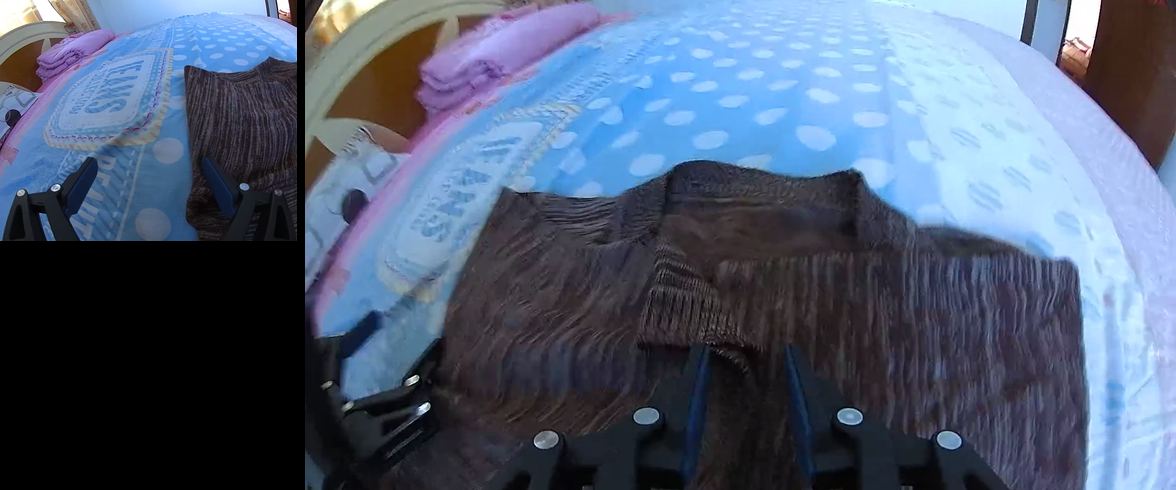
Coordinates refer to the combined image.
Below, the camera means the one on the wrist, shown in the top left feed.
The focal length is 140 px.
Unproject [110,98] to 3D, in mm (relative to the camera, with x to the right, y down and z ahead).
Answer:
(-69, -40, 244)

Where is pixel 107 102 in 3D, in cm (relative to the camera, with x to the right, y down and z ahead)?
(-7.3, -3.3, 23.9)

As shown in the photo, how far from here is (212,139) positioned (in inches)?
4.60

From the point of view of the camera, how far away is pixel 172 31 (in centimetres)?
48.5

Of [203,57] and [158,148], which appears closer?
[158,148]

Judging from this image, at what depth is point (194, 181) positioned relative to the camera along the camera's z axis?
100 mm

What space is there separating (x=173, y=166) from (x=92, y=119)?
6.24 inches

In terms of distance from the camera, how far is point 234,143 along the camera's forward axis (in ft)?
0.350

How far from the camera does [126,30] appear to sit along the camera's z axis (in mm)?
1844

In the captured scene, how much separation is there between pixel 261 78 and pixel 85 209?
0.285 metres

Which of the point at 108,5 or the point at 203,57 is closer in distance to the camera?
the point at 203,57

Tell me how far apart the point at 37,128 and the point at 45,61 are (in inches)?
28.54

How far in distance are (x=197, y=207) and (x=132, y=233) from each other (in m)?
0.056

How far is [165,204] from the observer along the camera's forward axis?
0.317 feet

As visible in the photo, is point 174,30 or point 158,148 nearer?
point 158,148

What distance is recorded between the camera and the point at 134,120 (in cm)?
17.9

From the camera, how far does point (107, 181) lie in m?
0.127

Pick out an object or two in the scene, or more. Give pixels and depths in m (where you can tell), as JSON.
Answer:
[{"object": "brown striped knit sweater", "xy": [254, 124], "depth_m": 0.109}, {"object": "folded pink quilt", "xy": [72, 54], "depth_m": 0.660}, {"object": "white headboard", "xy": [5, 40]}, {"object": "blue dotted blanket", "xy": [208, 40], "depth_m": 0.319}]
